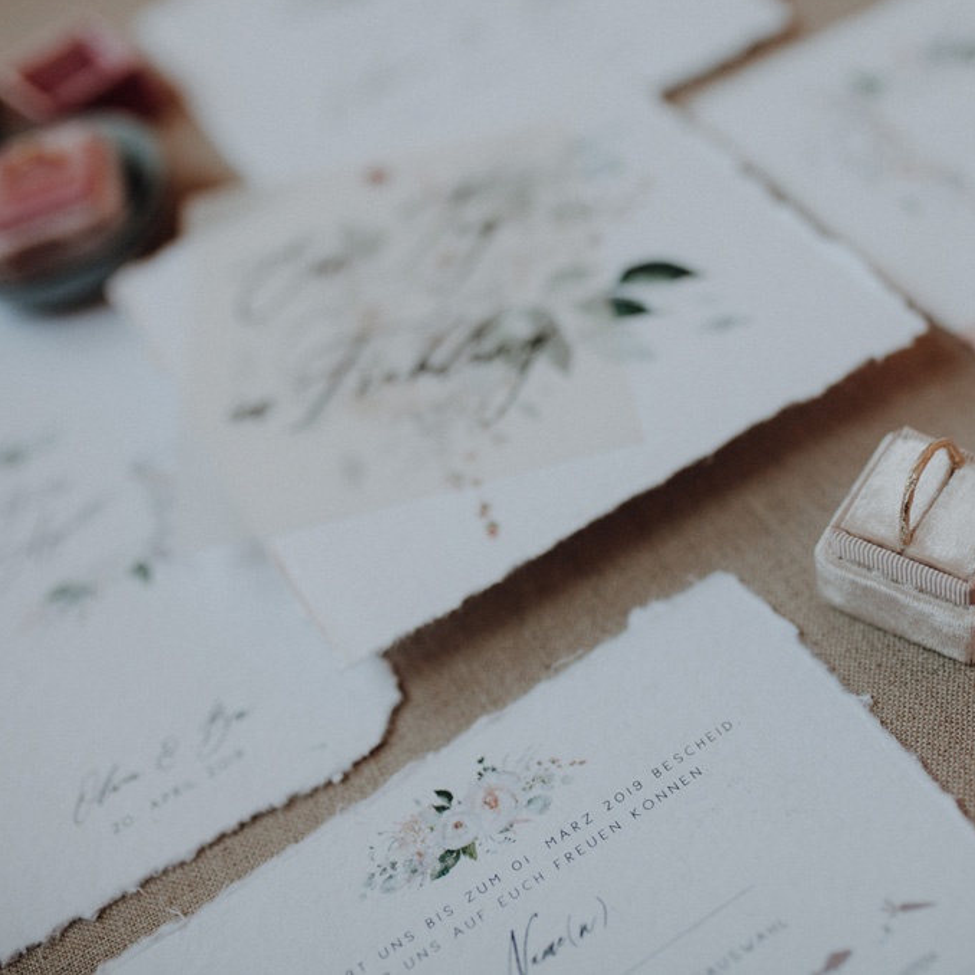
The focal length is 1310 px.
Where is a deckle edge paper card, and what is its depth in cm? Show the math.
Position in the image: (496, 353)
Edges: (196, 429), (850, 258)
Size in pixels = sqrt((850 - 196)^2 + (429 - 258)^2) = 676 px
Physical size: about 16.1 cm
Depth = focal length * physical size / size in pixels = 1310 * 16.1 / 676 = 31.2 cm
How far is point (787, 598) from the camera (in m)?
0.272
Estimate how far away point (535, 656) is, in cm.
27.6
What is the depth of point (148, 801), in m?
0.270
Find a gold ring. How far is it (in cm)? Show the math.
Position in the image: (915, 482)
Edges: (899, 542), (949, 439)
Size in pixels = sqrt((949 - 899)^2 + (542 - 439)^2) = 114 px
Physical size: about 2.1 cm
Depth = focal length * physical size / size in pixels = 1310 * 2.1 / 114 = 24.1 cm
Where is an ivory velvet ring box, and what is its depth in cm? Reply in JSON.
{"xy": [935, 542], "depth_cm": 23.9}
